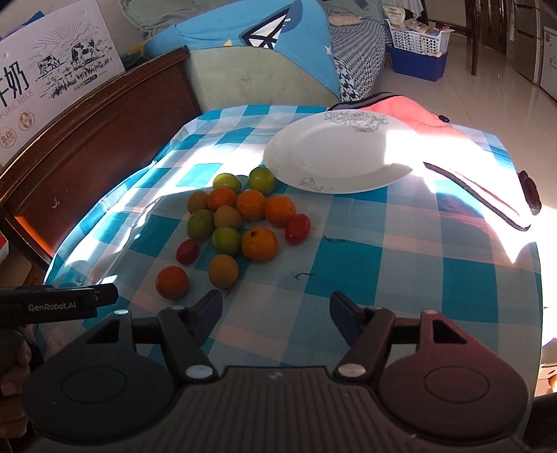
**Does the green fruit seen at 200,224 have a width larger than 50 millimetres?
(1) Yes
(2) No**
2

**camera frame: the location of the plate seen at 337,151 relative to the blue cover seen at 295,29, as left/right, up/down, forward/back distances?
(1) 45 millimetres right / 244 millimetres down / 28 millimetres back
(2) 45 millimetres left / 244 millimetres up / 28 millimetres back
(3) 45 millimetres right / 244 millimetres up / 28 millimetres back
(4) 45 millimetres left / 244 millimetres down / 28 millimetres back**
1

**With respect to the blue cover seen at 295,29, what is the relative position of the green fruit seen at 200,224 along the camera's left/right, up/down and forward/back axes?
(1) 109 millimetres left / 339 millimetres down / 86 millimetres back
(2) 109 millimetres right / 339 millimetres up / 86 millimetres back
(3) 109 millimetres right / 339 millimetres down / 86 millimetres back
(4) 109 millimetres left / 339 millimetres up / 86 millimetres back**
1

